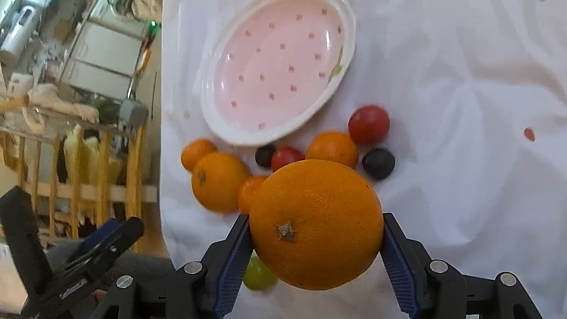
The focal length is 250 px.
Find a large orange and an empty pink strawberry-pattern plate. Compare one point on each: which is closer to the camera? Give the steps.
Large orange: pixel (316, 223), depth ≈ 9.1 cm
Empty pink strawberry-pattern plate: pixel (281, 62), depth ≈ 26.6 cm
Comparison: 9.1 < 26.6
Answer: large orange
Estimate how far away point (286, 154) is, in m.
0.21
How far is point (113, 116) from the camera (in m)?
1.71
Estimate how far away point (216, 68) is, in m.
0.29
